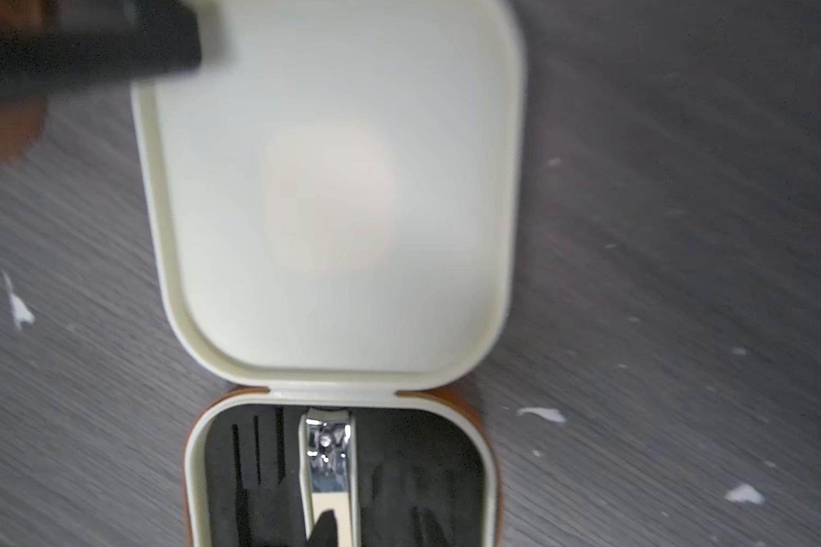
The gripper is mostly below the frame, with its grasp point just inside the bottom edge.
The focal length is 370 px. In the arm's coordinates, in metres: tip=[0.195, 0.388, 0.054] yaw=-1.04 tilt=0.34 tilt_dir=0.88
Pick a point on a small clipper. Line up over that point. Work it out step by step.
Small clipper: at (327, 427)
Where the gripper would land: (401, 463)
Error right in the picture ~ -0.026 m
Error up in the picture ~ 0.012 m
Picture right, in the arm's axes = (cos(yaw), sin(yaw)) = (cos(-1.04), sin(-1.04)) = (0.506, -0.862)
Picture up, in the arm's axes = (-sin(yaw), cos(yaw)) = (0.862, 0.506)
Move = error right * picture right + error up * picture up = -0.026 * (0.506, -0.862) + 0.012 * (0.862, 0.506) = (-0.003, 0.028) m
Target = tip + move = (0.195, 0.388) + (-0.003, 0.028) = (0.192, 0.416) m
Distance to move = sqrt((-0.003)**2 + 0.028**2) = 0.028 m
Lined up before the move (within 0.02 m)? 0.028 >= 0.02, so no
